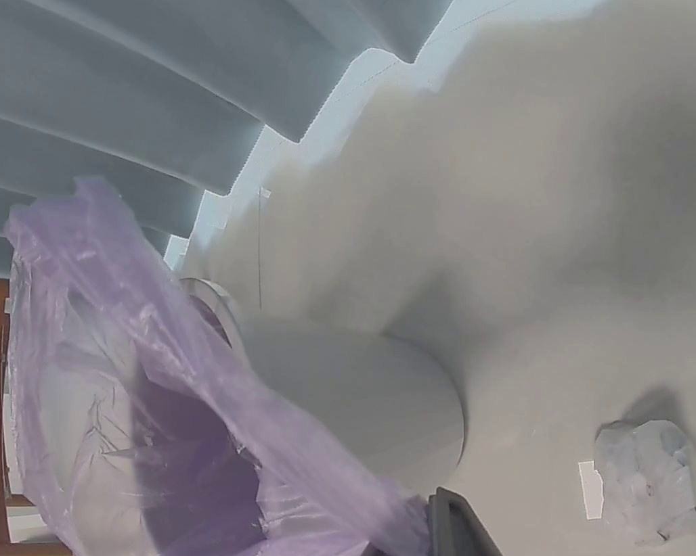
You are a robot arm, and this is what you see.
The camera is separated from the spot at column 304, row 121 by 0.538 m.
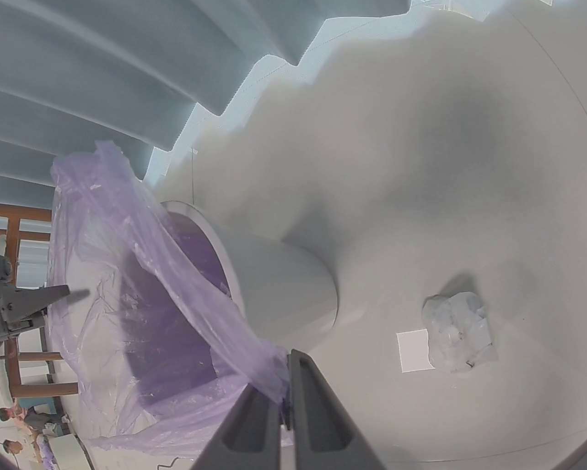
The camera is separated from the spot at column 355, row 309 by 0.341 m.
